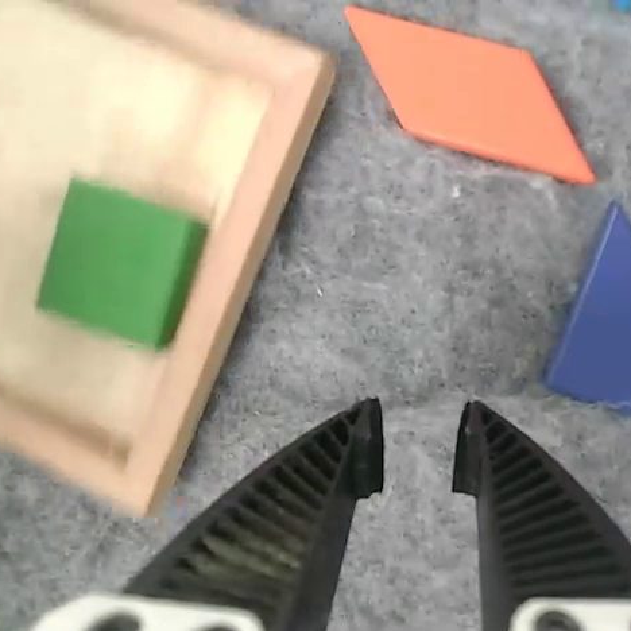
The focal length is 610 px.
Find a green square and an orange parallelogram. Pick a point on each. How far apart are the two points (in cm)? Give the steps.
Green square: pixel (124, 252), depth ≈ 16.2 cm
Orange parallelogram: pixel (465, 93), depth ≈ 14.9 cm
Offset across the image ≈ 9.6 cm
Depth offset = 16.2 - 14.9 = 1.3 cm
Distance = √(offset across the image² + depth offset²) = √(9.6² + 1.3²) = 9.7 cm
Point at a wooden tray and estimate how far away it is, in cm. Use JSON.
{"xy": [169, 101], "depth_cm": 16.6}
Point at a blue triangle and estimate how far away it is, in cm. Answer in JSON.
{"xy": [616, 357], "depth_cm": 14.8}
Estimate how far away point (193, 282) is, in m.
0.165
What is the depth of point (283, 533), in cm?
9.1
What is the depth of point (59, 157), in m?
0.172
